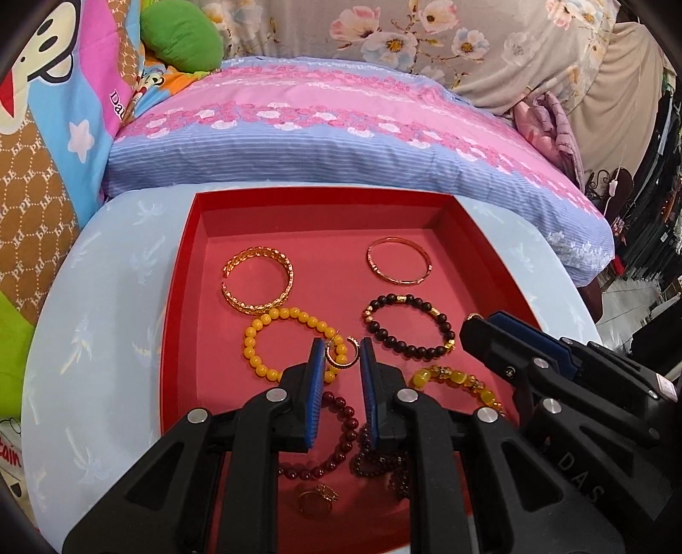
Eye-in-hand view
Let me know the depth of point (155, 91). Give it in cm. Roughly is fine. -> Approximately 34 centimeters.
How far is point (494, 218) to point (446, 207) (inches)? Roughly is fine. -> About 5 inches, straight-line.
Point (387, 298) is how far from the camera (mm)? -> The camera is 202 millimeters from point (387, 298).
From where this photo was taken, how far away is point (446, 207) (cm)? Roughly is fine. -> Maybe 25 centimeters.
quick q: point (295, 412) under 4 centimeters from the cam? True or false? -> false
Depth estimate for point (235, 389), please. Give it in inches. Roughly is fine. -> 6 inches from the camera.
